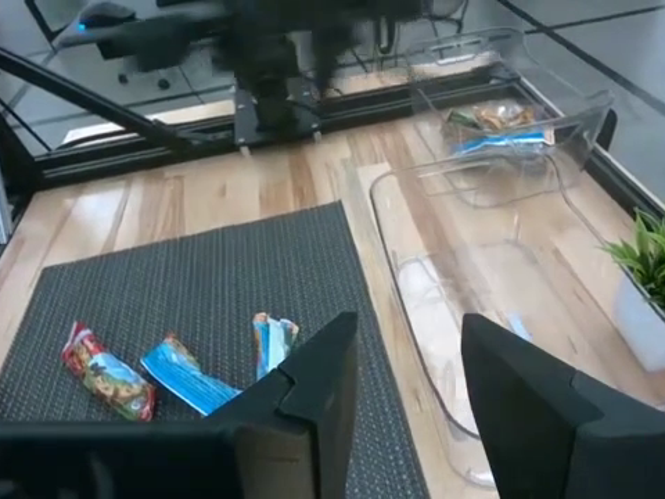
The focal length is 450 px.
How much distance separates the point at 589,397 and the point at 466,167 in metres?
0.542

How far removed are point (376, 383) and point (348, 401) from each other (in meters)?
0.306

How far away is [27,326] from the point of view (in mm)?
491

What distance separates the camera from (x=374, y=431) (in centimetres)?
34.8

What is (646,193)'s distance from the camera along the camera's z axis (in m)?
0.477

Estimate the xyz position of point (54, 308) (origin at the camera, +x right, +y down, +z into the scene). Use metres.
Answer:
(-0.296, 0.063, 0.503)

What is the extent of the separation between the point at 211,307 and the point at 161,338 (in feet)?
0.179

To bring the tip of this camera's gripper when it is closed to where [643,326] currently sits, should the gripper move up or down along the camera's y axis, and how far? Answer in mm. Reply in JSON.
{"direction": "down", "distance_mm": 40}

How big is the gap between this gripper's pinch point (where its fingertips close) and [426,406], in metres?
0.276

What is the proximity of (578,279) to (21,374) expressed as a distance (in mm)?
541

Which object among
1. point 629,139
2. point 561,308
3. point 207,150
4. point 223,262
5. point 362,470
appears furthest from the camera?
point 629,139

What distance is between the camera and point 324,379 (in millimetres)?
71

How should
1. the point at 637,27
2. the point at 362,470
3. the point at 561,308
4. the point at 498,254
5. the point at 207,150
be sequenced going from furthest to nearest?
the point at 637,27
the point at 207,150
the point at 498,254
the point at 561,308
the point at 362,470

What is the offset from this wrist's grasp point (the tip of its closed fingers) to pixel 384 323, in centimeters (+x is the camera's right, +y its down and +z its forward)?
(3.0, 5.0, 31.2)

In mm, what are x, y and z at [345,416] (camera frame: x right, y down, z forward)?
(3, 31, 83)

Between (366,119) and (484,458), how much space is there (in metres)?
0.514

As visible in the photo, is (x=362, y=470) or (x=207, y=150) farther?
(x=207, y=150)

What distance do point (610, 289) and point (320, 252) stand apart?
29.5cm

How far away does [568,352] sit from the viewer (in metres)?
0.368

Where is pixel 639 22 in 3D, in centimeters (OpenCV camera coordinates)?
(207.3, -153.4, 286.3)

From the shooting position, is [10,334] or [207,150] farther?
[207,150]

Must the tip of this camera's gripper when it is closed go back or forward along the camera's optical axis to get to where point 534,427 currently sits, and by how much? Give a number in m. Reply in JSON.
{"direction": "back", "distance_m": 0.041}

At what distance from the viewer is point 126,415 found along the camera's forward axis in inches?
15.07

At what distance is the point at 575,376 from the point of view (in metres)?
0.070

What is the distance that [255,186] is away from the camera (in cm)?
61.4

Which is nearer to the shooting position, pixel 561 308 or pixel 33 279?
pixel 561 308

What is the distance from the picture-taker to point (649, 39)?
267.9 cm
